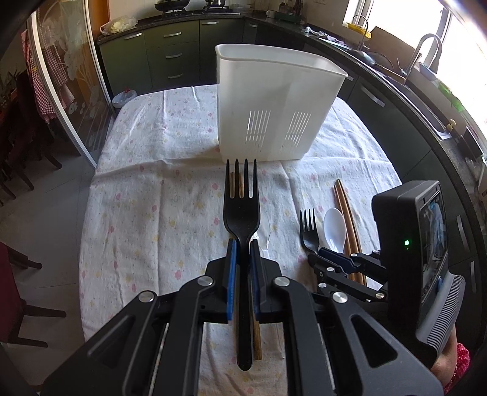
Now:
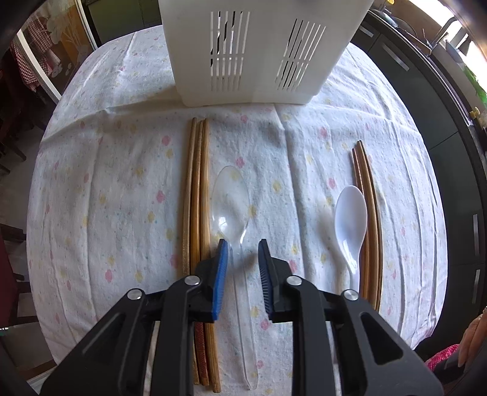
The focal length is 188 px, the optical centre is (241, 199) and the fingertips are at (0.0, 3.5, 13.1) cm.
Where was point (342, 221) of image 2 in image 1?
[329, 231]
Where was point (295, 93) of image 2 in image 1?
[294, 153]
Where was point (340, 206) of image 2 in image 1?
[326, 221]
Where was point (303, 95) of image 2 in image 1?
[299, 154]
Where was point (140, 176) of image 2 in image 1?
[201, 209]
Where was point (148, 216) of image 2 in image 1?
[209, 233]
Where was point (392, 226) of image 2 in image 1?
[367, 232]
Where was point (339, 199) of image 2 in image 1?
[325, 217]
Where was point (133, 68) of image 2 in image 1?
[174, 127]
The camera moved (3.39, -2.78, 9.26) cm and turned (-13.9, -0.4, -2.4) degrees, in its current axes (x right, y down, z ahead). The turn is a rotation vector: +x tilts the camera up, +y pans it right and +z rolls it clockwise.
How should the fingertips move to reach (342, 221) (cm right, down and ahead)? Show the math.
Match in image 1: (329, 231)
Lens distortion: significant, but it mostly cancels in the depth
Without the rotation = (329, 231) rotated by (13.9, 0.4, 2.4) degrees = (329, 189)
Shift in y = 189 - 221 = -32 px
Pixels from centre = 189 - 199 = -10 px
Depth = (focal length · move down - pixels from centre · move ahead) / shift = (188 · (-2.78) - (-10) · 9.26) / (-32) = (-522.64 - (-92.6)) / (-32) = -430.04 / (-32) = 13.4 cm
Right of the camera ≈ 8.0 cm
Down from the camera ≈ 1.7 cm
From the fingertips = (right, down, depth) - fingertips = (8.0, 1.7, 13.4) - (0.0, 3.5, 13.1) = (8.0, -1.8, 0.3) cm
Would the fingertips close on that exact spot? no
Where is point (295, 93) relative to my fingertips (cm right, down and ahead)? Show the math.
Match in image 1: (294, 153)
Lens distortion: too large to triangulate
Estimated depth ≈ 15.3 cm
Right of the camera ≈ 5.1 cm
Down from the camera ≈ -10.1 cm
From the fingertips = (right, down, depth) - fingertips = (5.1, -10.1, 15.3) - (0.0, 3.5, 13.1) = (5.1, -13.6, 2.2) cm
Would the fingertips close on that exact spot? no
